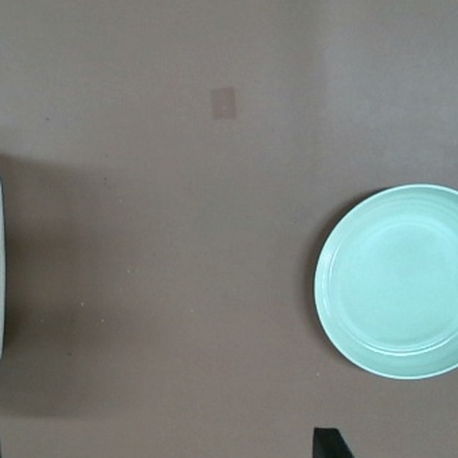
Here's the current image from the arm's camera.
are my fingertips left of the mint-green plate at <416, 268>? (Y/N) Y
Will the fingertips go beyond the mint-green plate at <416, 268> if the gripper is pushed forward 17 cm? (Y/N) N
